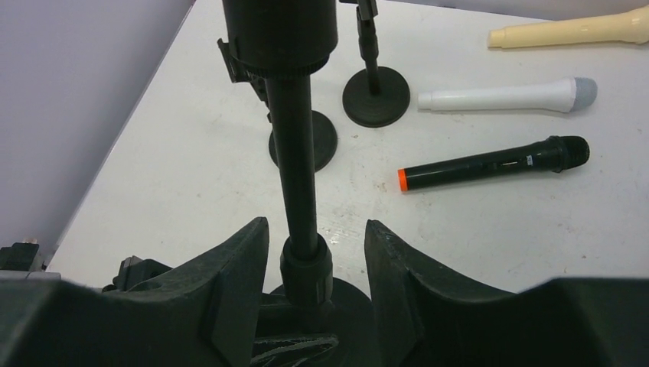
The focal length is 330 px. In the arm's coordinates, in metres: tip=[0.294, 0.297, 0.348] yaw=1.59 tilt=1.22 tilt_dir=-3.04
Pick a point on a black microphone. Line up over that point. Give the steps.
Black microphone: pixel (559, 153)
Where the gripper would land: (315, 223)
Gap right in the picture ≈ 0.247 m
Gap up in the picture ≈ 0.142 m
Picture right, in the arm's axes = (cos(yaw), sin(yaw)) = (cos(1.59), sin(1.59)) = (-0.019, 1.000)
Picture up, in the arm's axes = (-sin(yaw), cos(yaw)) = (-1.000, -0.019)
Move = gap right × picture right + gap up × picture up = 0.247 × (-0.019, 1.000) + 0.142 × (-1.000, -0.019) = (-0.147, 0.244) m
Target = tip + move = (0.294, 0.297) + (-0.147, 0.244) = (0.147, 0.541) m
Length of the move = √((-0.147)² + 0.244²) = 0.285 m
Lined up before the move (within 0.02 m)? 0.285 ≥ 0.02, so no
